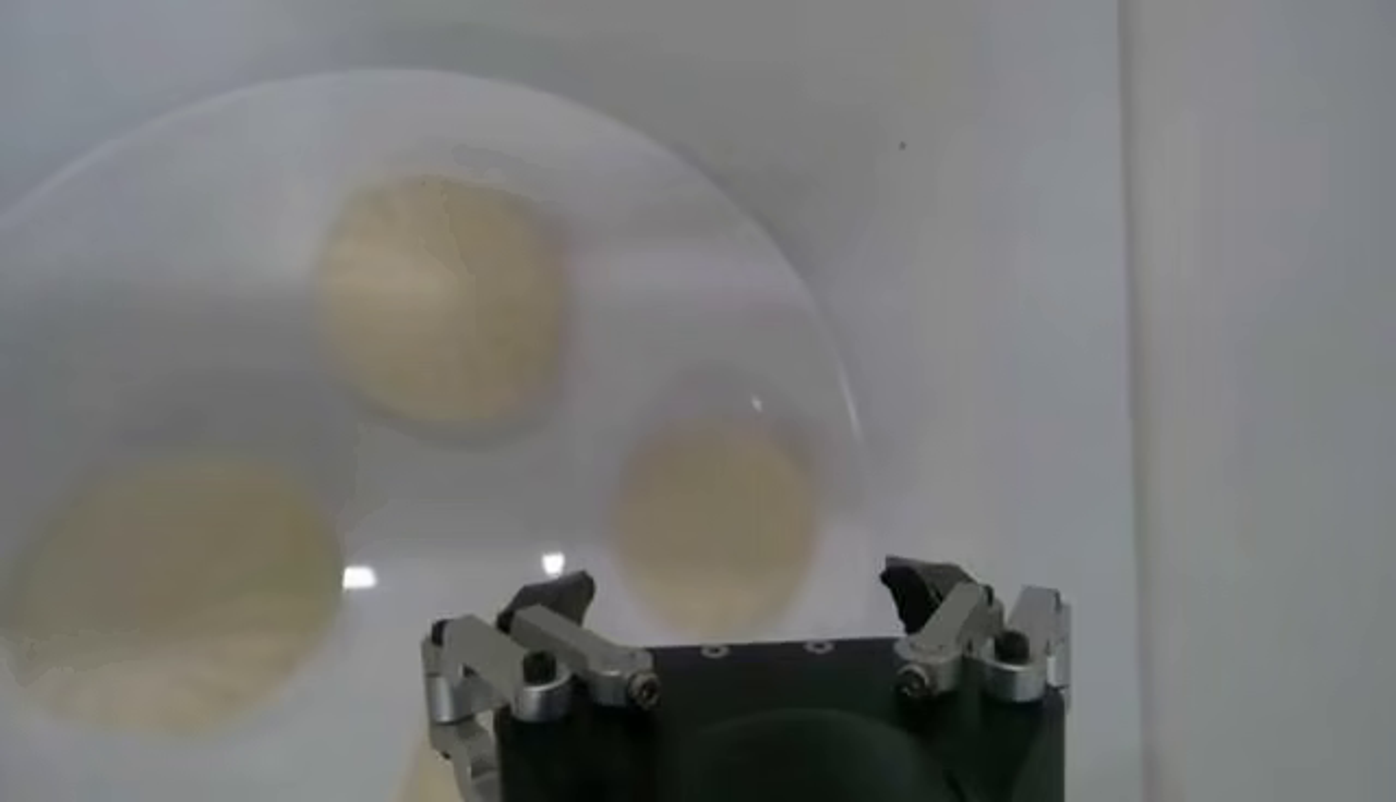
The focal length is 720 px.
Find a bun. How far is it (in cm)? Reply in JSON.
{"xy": [709, 521], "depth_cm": 29.3}
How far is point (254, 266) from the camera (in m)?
0.23
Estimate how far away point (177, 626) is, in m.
0.22
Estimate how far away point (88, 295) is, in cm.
20.9
